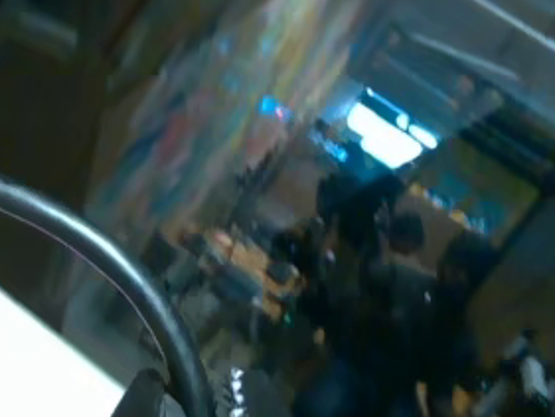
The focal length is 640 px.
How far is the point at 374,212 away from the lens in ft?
8.503

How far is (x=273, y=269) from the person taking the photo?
2588mm

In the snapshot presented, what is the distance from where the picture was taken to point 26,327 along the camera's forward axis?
0.621 m

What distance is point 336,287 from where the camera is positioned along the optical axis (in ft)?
8.491

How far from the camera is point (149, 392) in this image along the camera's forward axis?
0.272ft

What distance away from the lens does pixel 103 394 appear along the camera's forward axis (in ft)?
2.022

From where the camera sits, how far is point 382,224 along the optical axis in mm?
2593

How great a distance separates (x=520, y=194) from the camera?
2.596m
